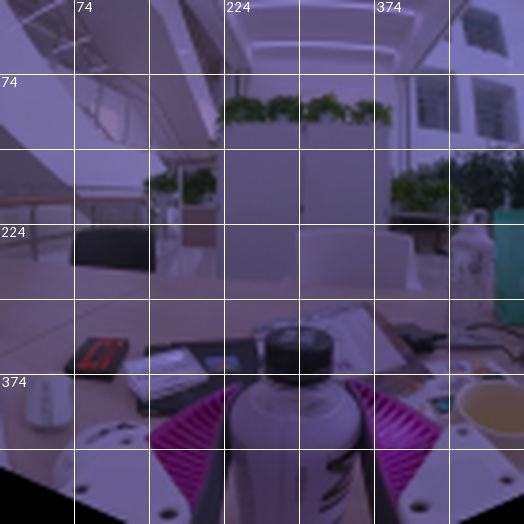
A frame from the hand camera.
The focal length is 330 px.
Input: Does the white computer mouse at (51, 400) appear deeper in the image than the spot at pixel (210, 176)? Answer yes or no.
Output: no
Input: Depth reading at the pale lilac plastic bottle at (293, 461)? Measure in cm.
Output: 10 centimeters
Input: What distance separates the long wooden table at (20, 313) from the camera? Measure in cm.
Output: 60 centimeters
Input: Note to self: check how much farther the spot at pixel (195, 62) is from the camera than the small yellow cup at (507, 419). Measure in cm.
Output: 582 centimeters
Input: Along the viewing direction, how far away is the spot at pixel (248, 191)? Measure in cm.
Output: 296 centimeters
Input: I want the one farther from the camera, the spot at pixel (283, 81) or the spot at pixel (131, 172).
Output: the spot at pixel (283, 81)
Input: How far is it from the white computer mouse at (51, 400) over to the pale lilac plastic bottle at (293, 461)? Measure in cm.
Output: 31 centimeters
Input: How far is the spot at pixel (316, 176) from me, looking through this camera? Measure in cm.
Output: 283 centimeters
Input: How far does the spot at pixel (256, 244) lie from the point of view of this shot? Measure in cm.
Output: 303 centimeters
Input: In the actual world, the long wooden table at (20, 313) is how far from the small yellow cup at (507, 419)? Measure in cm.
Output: 87 centimeters
